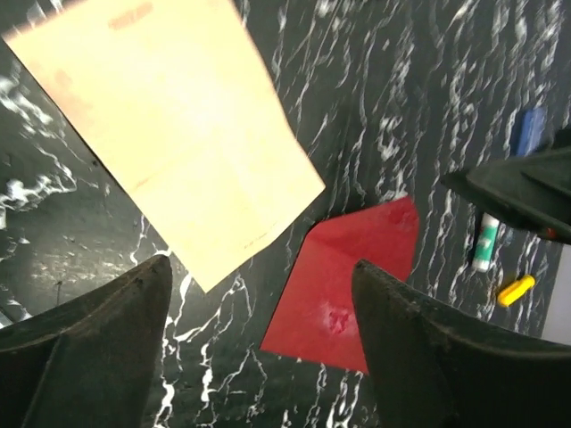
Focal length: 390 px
Let me know the depth of the surface at (74, 112). Tell me briefly.
It's roughly 226 mm from the lens.
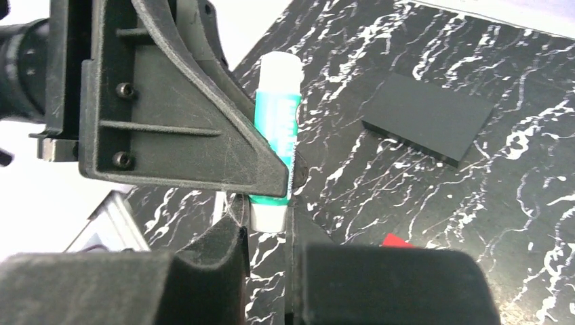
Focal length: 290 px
Let me know the depth of the surface at (519, 35). Tell me briefly.
It's roughly 449 mm from the lens.
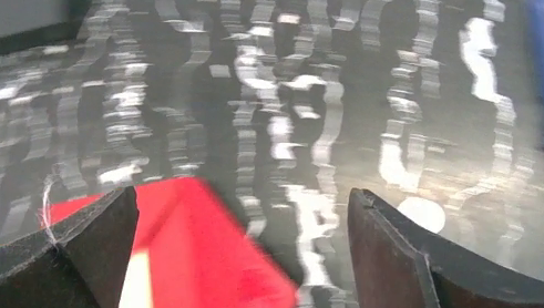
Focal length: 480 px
Let me know the depth of the surface at (154, 266). Tell me briefly.
It's roughly 316 mm from the lens.
